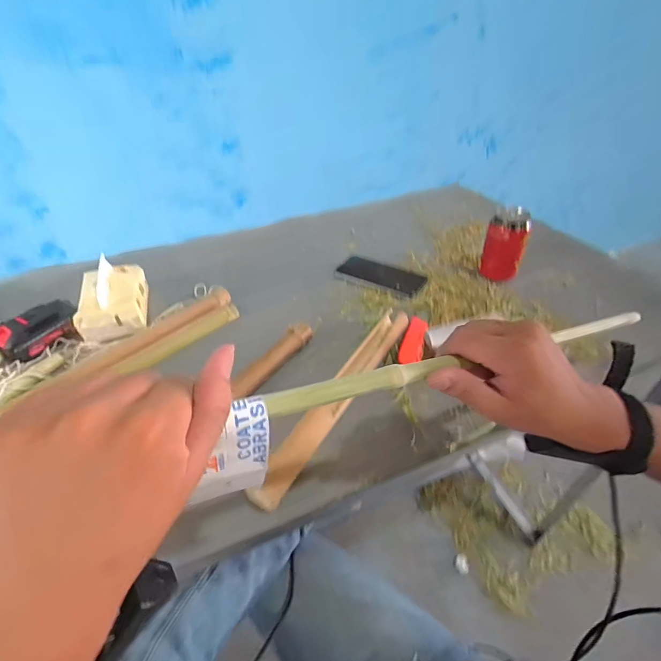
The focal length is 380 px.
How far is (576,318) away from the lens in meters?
0.600

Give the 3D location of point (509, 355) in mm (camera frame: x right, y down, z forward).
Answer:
(130, 18, 273)

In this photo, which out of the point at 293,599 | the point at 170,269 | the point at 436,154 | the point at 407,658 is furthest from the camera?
the point at 436,154

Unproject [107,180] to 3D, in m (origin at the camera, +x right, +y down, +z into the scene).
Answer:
(-0.645, -0.434, 1.088)

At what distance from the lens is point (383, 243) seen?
80.7 cm

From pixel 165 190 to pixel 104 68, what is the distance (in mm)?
315

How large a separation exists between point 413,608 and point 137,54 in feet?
4.356

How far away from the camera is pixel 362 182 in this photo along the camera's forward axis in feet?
5.558

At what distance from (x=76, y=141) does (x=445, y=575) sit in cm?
157.2

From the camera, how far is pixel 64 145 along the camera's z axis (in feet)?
3.348

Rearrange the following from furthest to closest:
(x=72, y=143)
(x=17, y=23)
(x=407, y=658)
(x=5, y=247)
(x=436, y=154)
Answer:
1. (x=436, y=154)
2. (x=5, y=247)
3. (x=72, y=143)
4. (x=17, y=23)
5. (x=407, y=658)

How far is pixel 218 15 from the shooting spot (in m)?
0.990

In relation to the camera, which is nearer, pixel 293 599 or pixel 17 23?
pixel 293 599

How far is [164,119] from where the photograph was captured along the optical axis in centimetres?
105.5

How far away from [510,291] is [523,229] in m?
0.100

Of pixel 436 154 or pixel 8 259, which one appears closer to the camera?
pixel 8 259

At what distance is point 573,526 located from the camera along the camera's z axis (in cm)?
118.5

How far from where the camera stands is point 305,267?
0.726 meters

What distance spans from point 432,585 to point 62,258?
1.486m

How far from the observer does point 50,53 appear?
0.905 metres

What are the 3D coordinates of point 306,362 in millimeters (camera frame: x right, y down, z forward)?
(-33, 45, 523)

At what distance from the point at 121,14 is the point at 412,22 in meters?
0.869

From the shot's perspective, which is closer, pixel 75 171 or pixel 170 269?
pixel 170 269
